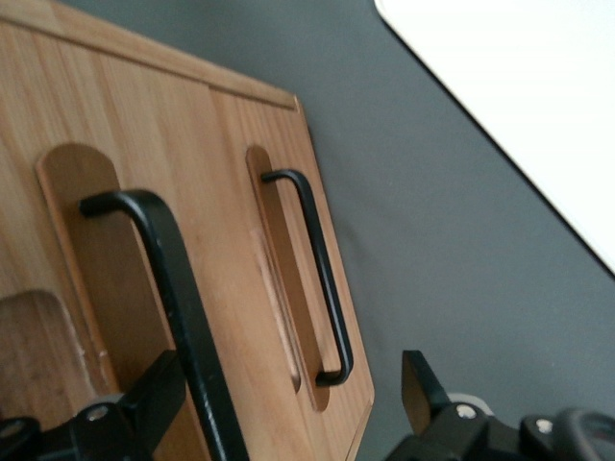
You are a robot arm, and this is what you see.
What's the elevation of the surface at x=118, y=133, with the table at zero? Its height is 25.3 cm.
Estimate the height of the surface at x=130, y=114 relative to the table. It's 24.2 cm up.
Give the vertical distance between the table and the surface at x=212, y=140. Its height is 18.0 cm.
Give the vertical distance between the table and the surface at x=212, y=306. Its height is 22.5 cm.
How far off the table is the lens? The camera is at 37.8 cm.
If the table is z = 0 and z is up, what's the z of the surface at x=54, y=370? Its height is 30.8 cm.
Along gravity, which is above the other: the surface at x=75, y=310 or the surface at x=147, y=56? The surface at x=75, y=310 is higher.
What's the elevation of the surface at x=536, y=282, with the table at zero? It's 0.0 cm up.
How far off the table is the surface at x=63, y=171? It's 28.6 cm up.
